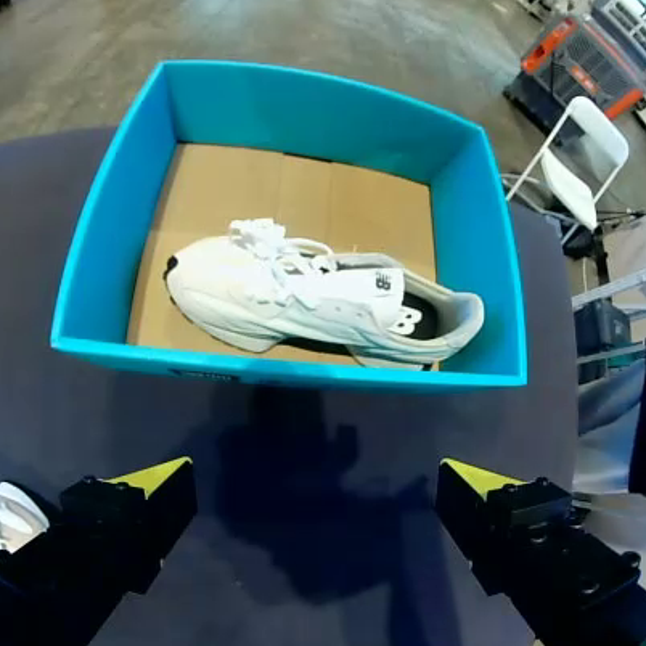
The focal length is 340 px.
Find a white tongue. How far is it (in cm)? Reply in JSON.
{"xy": [376, 288], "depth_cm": 25.8}
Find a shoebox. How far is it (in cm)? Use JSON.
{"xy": [362, 167], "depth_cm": 41.2}
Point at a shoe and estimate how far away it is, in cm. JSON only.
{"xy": [257, 288], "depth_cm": 27.1}
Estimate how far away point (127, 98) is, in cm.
115.6
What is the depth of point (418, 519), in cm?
35.3
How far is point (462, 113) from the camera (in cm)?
166.3
